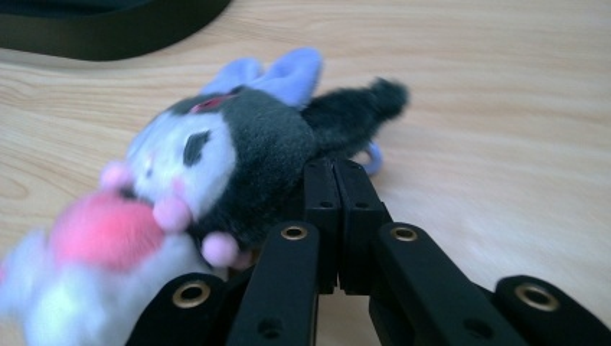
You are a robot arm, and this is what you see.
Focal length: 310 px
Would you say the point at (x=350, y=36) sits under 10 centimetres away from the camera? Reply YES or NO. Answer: NO
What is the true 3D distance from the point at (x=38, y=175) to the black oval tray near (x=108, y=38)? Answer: approximately 9.1 centimetres
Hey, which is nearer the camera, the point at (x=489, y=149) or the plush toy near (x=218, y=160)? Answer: the plush toy near (x=218, y=160)
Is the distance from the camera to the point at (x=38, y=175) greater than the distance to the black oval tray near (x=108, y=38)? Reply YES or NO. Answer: NO
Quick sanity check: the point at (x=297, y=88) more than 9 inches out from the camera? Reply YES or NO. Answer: NO
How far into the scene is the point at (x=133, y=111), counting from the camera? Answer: approximately 17.6 centimetres
